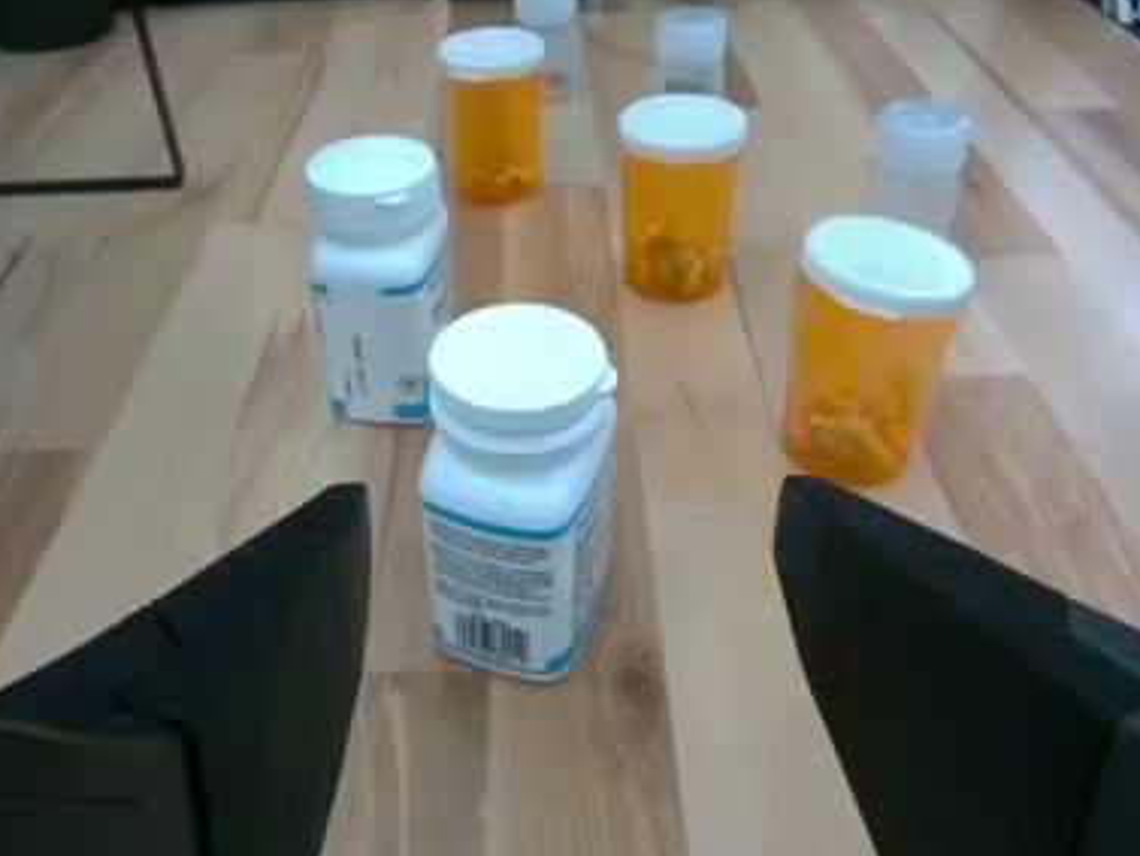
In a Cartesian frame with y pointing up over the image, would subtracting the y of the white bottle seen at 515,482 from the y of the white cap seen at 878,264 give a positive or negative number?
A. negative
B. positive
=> B
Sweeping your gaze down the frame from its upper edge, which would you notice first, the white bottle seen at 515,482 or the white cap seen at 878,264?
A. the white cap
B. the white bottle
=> A
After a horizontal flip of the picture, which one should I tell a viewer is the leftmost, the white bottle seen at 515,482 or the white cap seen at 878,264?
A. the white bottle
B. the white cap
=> B
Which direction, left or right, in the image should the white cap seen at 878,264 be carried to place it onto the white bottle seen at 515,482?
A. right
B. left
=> B
